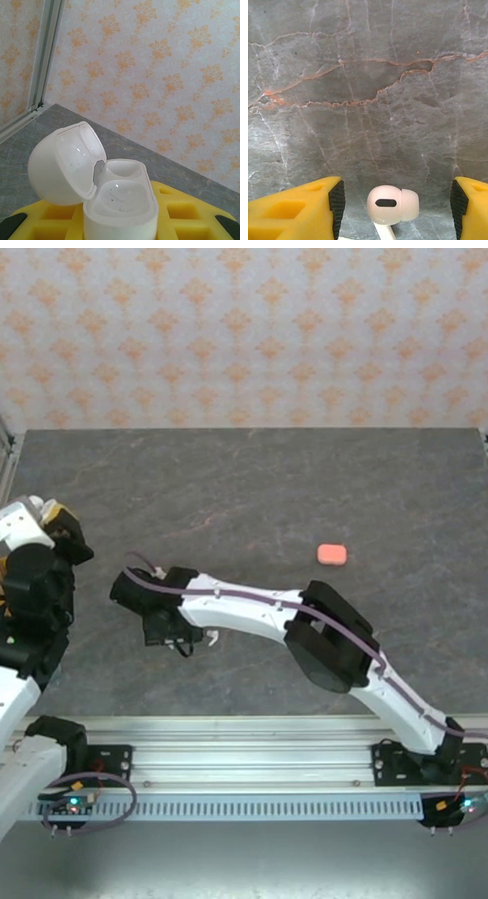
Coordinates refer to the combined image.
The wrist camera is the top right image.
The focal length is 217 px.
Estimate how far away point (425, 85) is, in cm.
8.7
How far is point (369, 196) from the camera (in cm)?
8.9
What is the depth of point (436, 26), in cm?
8.2
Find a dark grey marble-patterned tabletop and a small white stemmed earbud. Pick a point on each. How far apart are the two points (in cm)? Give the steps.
Dark grey marble-patterned tabletop: pixel (395, 57), depth ≈ 8.6 cm
Small white stemmed earbud: pixel (390, 204), depth ≈ 8.6 cm
Gap across the image ≈ 5.9 cm
Depth gap = 8.6 - 8.6 = 0.0 cm
Distance = √(gap across the image² + depth gap²) = √(5.9² + 0.0²) = 5.9 cm
